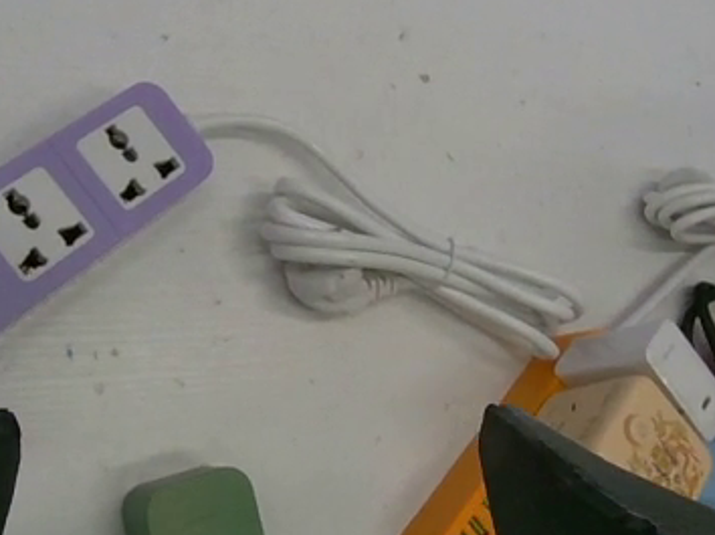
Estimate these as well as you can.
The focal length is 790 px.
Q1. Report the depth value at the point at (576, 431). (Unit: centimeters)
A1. 34.3 centimeters.

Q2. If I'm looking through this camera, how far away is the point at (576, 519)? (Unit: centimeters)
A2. 10.2 centimeters.

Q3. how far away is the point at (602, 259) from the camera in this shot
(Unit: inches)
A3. 19.2 inches.

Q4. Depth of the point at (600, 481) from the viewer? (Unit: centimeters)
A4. 10.4 centimeters.

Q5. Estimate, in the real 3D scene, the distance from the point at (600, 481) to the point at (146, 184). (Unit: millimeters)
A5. 245 millimeters.

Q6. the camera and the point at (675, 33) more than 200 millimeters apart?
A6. Yes.

